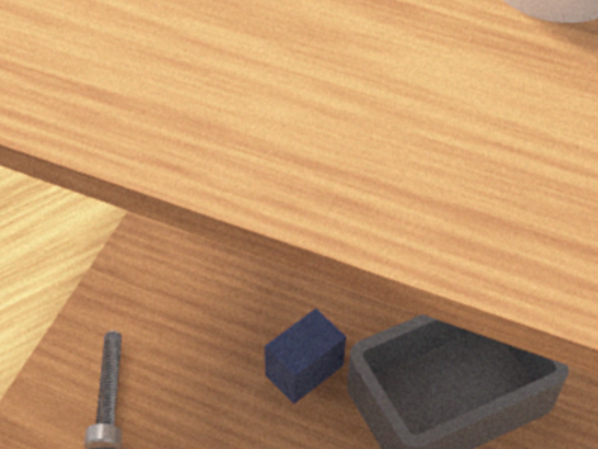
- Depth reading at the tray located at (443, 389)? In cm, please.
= 65.2
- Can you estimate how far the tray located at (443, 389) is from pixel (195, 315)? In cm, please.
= 16.9
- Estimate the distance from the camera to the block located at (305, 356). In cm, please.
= 62.8
